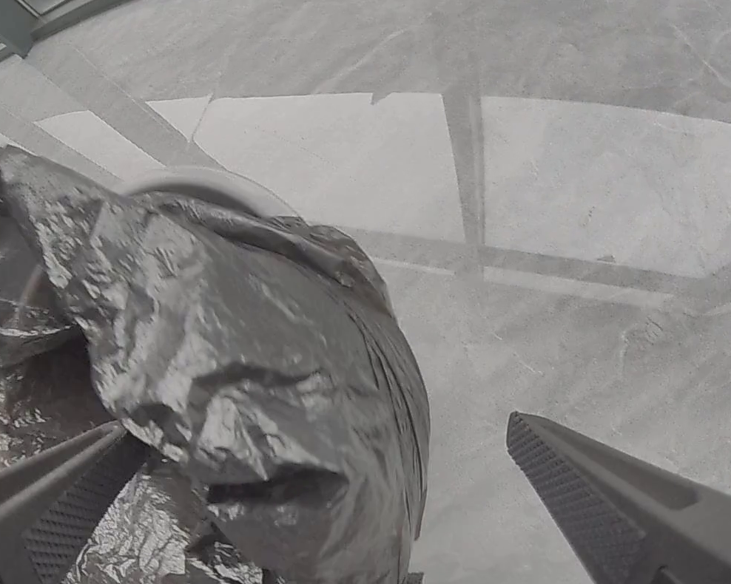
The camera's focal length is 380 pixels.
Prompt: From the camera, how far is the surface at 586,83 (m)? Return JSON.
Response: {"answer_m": 0.354}

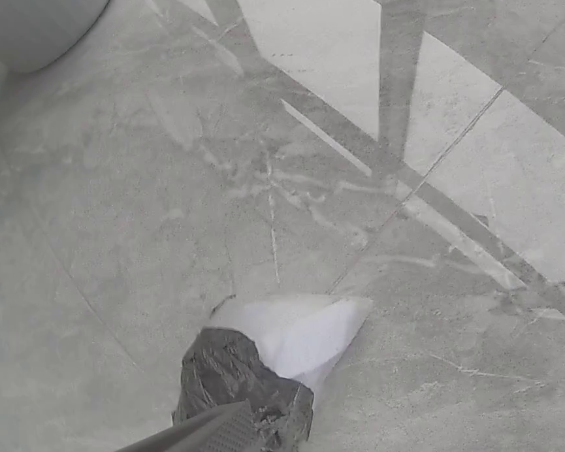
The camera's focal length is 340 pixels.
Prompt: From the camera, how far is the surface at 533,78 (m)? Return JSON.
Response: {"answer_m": 0.229}

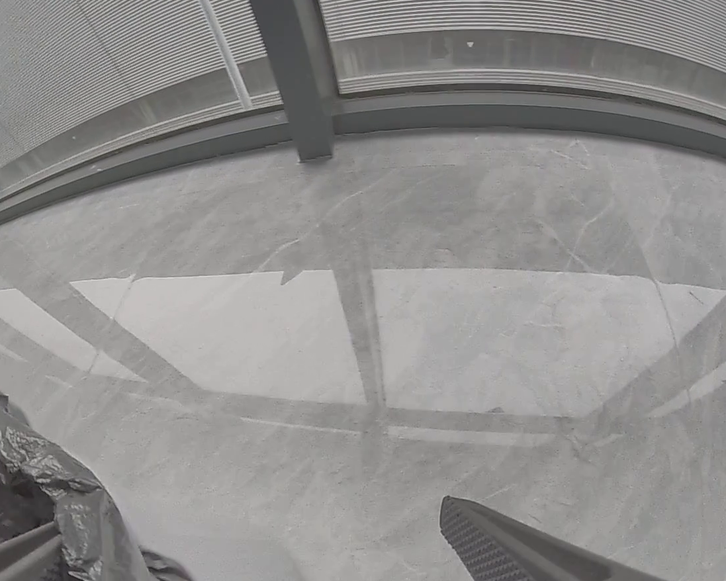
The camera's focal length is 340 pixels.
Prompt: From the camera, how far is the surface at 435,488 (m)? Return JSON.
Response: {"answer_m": 0.297}

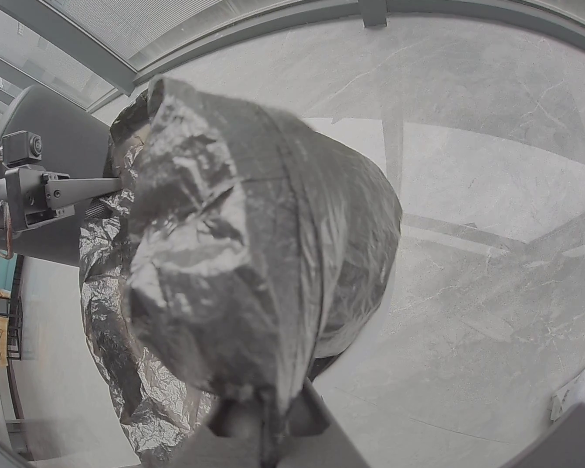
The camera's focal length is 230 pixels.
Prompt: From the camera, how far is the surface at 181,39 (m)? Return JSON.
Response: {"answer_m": 0.791}

